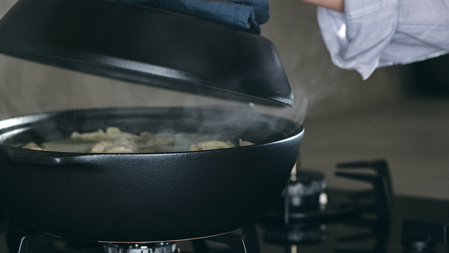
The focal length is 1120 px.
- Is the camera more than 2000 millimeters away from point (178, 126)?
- No.
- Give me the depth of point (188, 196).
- 868 millimeters.
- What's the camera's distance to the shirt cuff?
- 1086 millimeters.
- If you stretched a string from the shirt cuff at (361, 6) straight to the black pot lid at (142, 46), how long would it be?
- 318 millimeters.
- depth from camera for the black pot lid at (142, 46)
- 841 millimeters.
